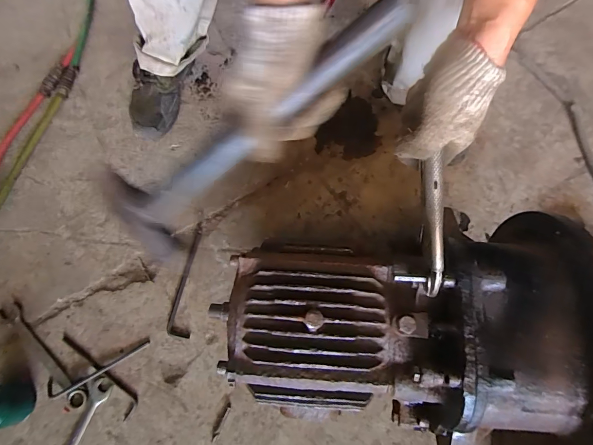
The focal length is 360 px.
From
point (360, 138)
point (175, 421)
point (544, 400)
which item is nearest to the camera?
point (544, 400)

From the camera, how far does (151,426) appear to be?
0.585m

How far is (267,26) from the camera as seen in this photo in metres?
0.277

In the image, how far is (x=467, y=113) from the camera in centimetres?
32.3

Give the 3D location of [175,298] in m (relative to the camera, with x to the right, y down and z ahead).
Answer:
(-0.214, 0.134, 0.642)

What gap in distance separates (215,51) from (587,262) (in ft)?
2.518

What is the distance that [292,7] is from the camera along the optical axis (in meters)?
0.275

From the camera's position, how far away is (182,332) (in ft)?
2.050

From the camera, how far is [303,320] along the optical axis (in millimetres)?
406

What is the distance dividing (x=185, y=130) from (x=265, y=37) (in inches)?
20.09

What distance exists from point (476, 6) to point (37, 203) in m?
0.766

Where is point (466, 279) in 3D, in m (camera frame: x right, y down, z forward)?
(0.179, 0.060, 0.379)

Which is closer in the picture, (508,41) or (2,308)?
(508,41)

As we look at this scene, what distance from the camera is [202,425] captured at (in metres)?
0.582

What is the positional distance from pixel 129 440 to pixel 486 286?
576 millimetres

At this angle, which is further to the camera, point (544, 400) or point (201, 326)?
point (201, 326)

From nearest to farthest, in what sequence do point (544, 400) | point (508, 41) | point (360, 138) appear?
point (508, 41) → point (544, 400) → point (360, 138)

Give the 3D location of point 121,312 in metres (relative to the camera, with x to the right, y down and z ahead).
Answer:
(-0.305, 0.158, 0.634)

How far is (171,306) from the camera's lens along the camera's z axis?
25.19 inches

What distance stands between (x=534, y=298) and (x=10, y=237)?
82.0 cm

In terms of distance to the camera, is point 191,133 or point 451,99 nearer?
point 451,99

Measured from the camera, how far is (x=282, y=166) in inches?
28.32

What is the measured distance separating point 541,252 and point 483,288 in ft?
0.293
